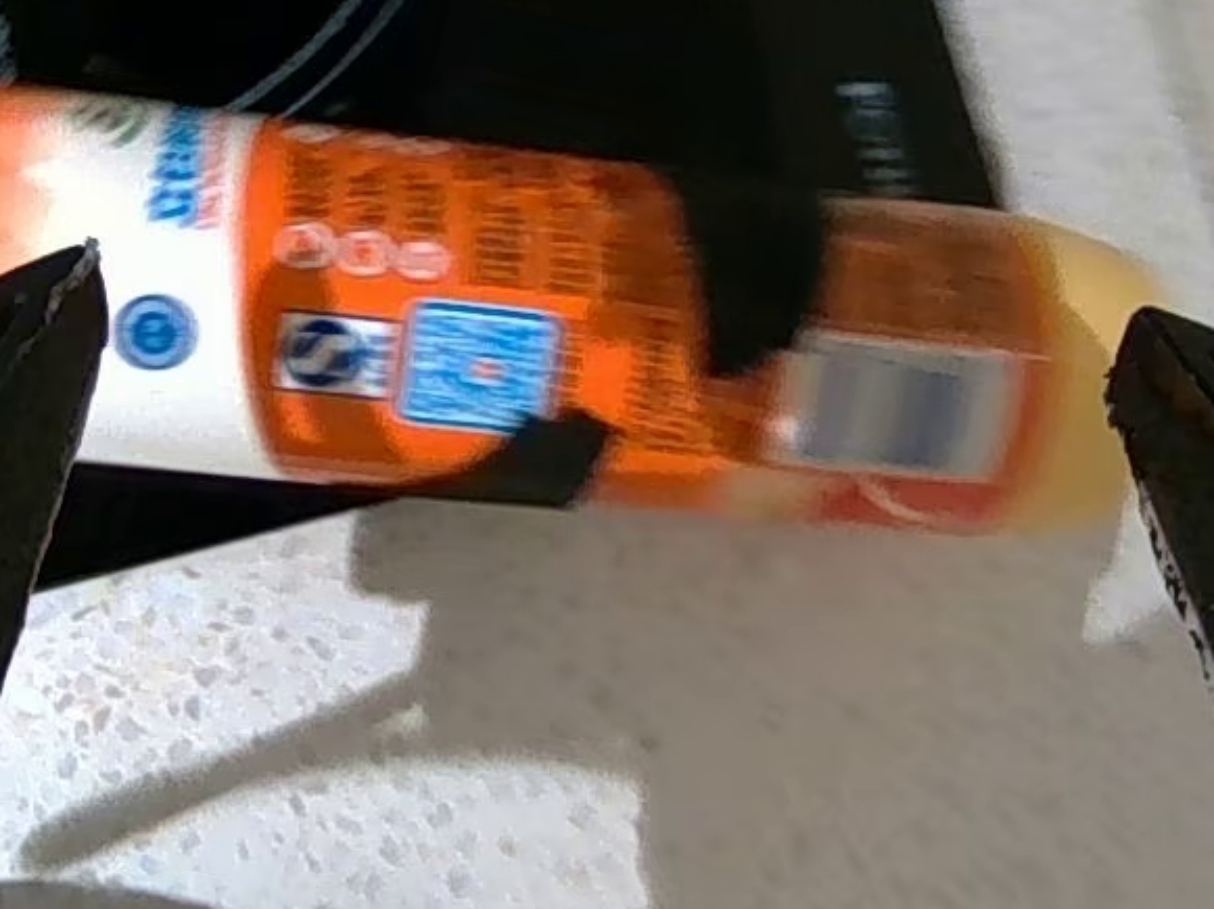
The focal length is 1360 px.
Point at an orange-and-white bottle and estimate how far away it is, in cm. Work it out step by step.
Pixel: (393, 293)
Opposite edges: (322, 479), (369, 133)
Apparent size = √((369 − 322)² + (479 − 133)²) = 349 px
Real size ≈ 4.9 cm
Depth = focal length × real size / apparent size = 1360 × 4.9 / 349 = 19.1 cm
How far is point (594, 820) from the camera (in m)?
0.241
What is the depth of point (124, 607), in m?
0.224
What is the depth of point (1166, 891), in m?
0.269
